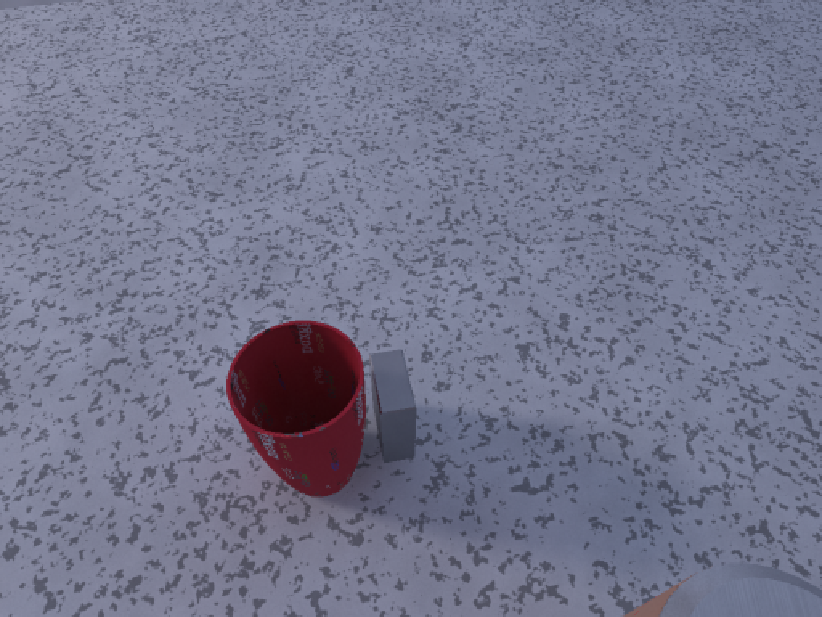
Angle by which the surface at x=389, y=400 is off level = 1 degree
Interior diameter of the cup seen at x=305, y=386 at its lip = 4.9 cm
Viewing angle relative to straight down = 39 degrees
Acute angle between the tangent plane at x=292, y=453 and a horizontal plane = 88 degrees
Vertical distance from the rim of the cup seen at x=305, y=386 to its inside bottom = 8.1 cm
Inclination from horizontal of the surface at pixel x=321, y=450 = 88 degrees
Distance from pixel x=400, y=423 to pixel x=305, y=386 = 5.0 cm
